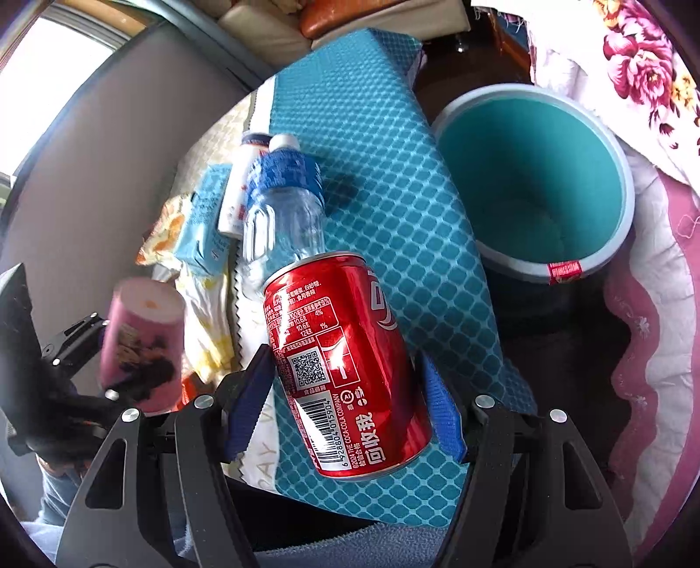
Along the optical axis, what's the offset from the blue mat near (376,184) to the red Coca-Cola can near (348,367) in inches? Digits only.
-4.2
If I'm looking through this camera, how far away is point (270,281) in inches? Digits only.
4.7
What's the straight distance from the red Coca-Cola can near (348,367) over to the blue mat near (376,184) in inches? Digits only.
6.1
